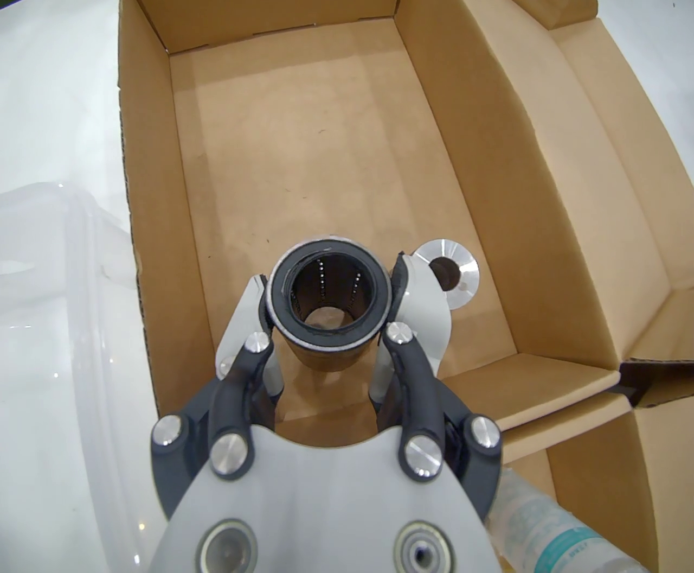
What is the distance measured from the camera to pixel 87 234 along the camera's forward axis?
0.287ft

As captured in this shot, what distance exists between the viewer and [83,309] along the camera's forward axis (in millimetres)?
83

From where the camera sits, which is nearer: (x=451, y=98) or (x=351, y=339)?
(x=351, y=339)

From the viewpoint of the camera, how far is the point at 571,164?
142mm

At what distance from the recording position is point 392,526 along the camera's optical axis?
0.05 metres

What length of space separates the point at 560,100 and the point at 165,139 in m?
0.28

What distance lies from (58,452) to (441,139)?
1.187 feet

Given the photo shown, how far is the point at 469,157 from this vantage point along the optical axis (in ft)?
0.59

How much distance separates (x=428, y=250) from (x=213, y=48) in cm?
24.9

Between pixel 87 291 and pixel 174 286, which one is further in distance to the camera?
pixel 174 286

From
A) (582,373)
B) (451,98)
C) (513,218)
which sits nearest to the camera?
(582,373)

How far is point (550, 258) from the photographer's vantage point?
139 mm

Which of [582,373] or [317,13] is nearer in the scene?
[582,373]

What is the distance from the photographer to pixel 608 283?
123 millimetres

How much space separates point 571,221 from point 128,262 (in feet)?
0.70

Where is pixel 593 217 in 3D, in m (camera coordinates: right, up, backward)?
(0.147, 0.034, -0.136)

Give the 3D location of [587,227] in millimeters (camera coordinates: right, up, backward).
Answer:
(136, 26, -129)

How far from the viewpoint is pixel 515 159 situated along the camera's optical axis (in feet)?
0.48

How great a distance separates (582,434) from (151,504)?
0.28 meters

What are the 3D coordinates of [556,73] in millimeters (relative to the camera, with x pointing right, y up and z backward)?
(186, 169, -194)

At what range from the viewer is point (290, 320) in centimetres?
10.2

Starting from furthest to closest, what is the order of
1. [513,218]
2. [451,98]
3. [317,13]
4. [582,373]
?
1. [317,13]
2. [451,98]
3. [513,218]
4. [582,373]

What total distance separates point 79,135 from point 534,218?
340 millimetres
